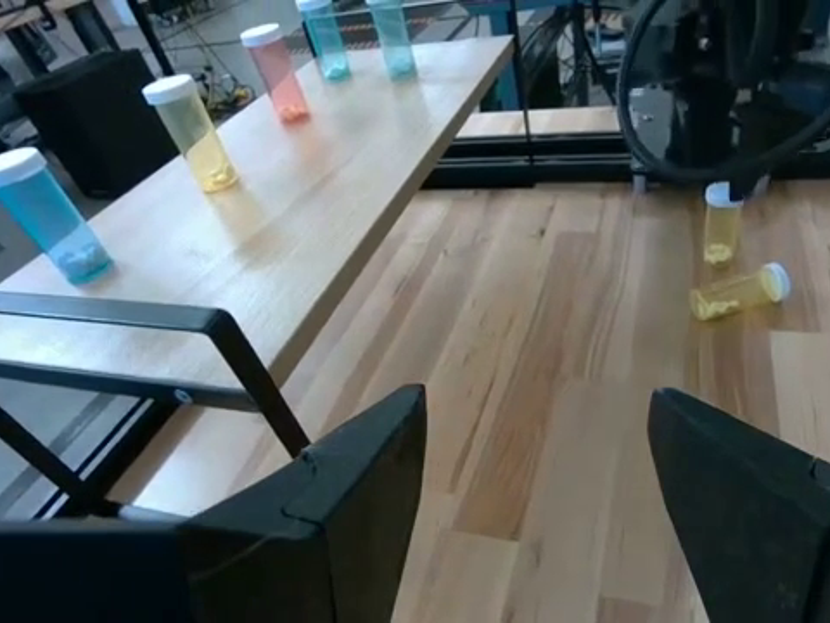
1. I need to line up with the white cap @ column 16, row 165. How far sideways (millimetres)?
Left 219 mm.
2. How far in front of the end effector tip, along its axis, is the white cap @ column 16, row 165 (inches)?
5.9 in.
